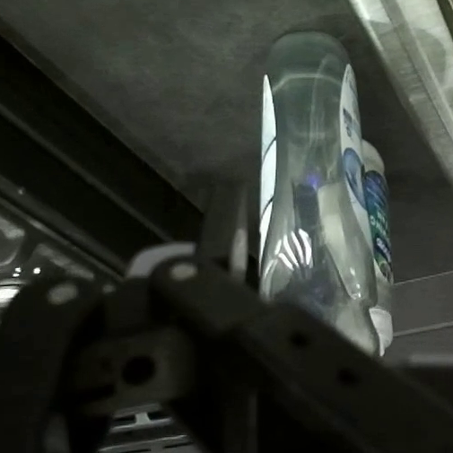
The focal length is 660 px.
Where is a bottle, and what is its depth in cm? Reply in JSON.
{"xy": [316, 265], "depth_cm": 29.1}
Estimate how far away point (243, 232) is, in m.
0.134
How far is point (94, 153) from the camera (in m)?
0.404
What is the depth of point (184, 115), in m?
0.415
